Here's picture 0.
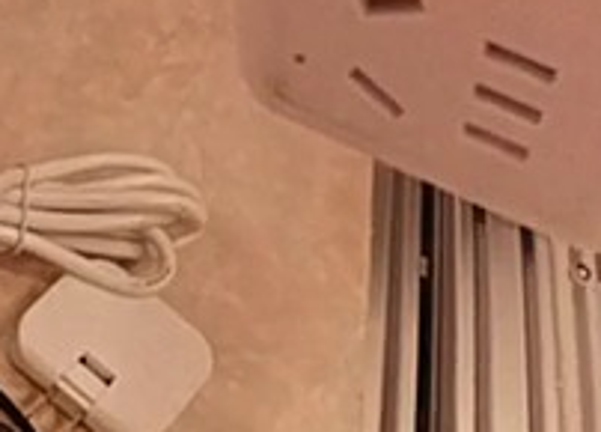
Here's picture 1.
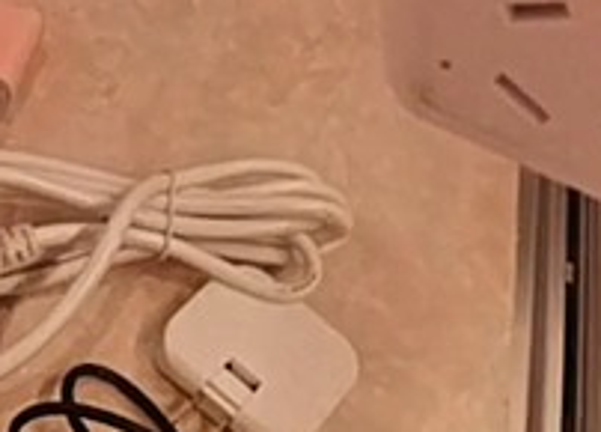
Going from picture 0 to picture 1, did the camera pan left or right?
left
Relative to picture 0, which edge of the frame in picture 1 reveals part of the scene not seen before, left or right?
left
